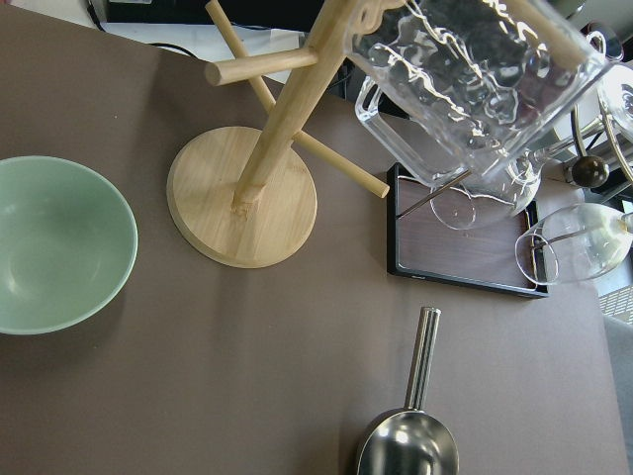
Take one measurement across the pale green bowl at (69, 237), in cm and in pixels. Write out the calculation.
Actual size ≈ 12.7 cm
Edge pixels: (68, 161), (68, 326)
Apparent size = 326 − 161 = 165 px
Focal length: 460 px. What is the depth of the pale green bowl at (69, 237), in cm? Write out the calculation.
Depth = focal length × actual size / apparent size = 460 × 12.7 / 165 = 35.4 cm
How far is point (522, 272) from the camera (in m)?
0.56
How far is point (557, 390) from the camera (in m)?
0.53
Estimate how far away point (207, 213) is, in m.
0.43
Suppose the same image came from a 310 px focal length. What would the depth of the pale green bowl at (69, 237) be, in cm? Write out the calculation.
Depth = focal length × actual size / apparent size = 310 × 12.7 / 165 = 23.9 cm
